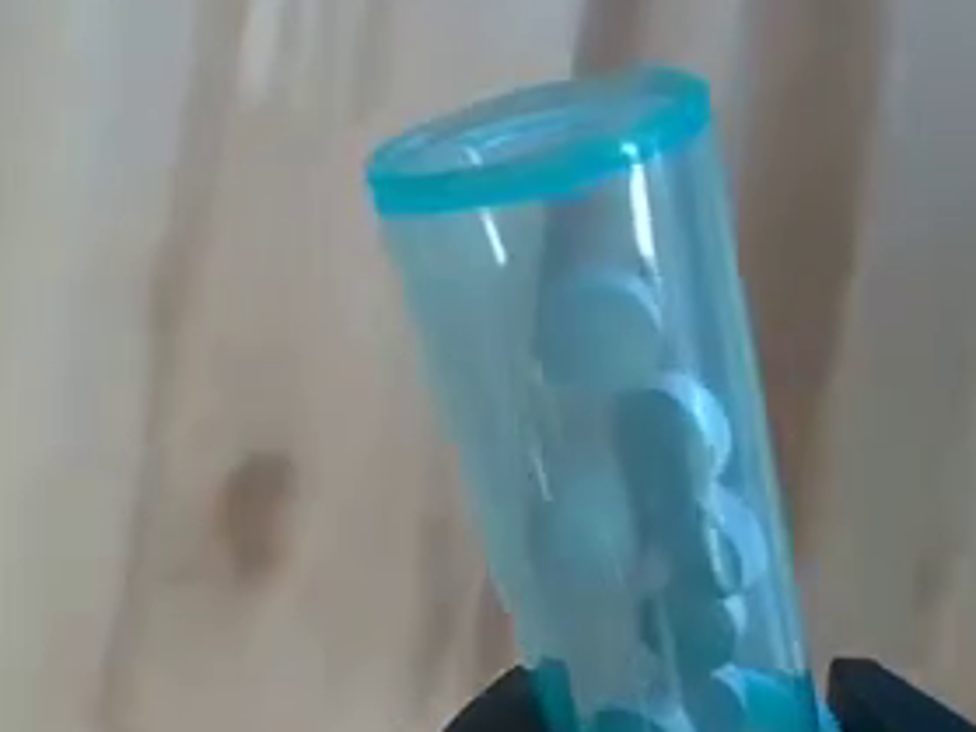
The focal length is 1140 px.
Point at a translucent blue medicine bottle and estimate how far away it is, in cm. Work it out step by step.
Location: (603, 481)
Opposite edges: (483, 536), (774, 477)
Apparent size = √((774 - 483)² + (536 - 477)²) = 297 px
Physical size ≈ 2.3 cm
Distance from the camera = focal length × physical size / apparent size = 1140 × 2.3 / 297 = 8.8 cm
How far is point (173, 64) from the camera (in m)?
0.30
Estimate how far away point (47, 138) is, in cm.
29.3
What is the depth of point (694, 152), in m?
0.08
